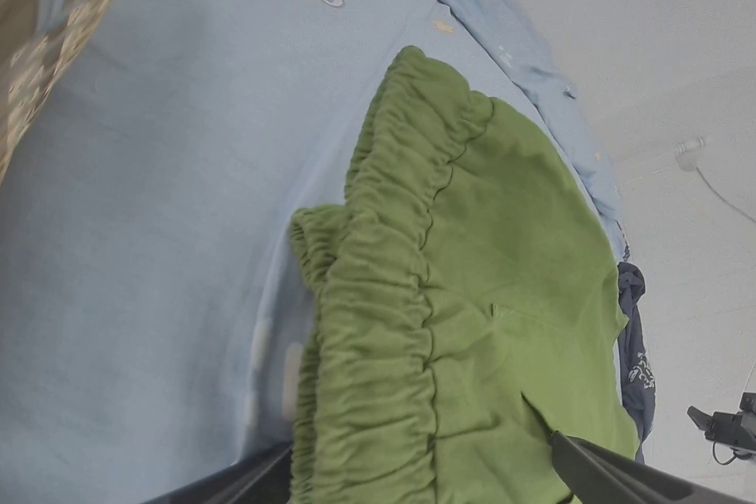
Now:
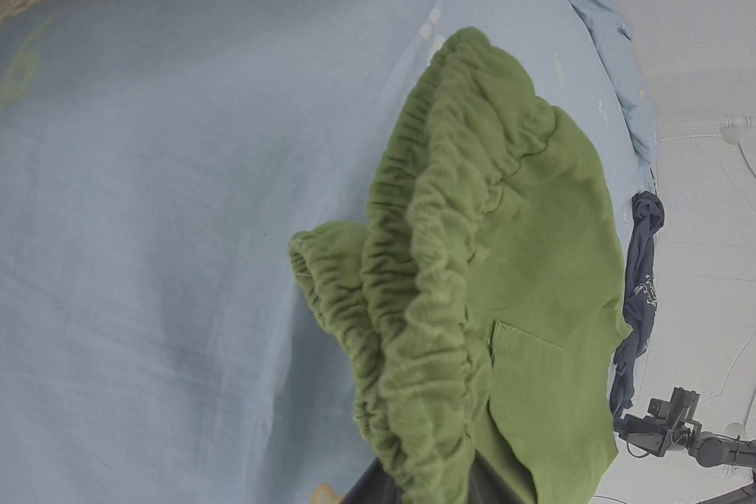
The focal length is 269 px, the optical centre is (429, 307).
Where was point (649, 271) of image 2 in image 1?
[640, 347]
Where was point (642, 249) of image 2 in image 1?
[628, 325]
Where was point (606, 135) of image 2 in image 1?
hidden
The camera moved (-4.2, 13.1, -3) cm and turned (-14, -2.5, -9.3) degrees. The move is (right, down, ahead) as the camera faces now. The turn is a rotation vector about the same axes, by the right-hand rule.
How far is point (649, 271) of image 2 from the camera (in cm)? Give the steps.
Same point in image 1: (640, 347)
Lens distortion: too large to triangulate
Estimated depth ≈ 53.7 cm
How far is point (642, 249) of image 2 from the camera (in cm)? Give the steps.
Same point in image 1: (628, 325)
Lens distortion: too large to triangulate
Estimated depth ≈ 54.3 cm
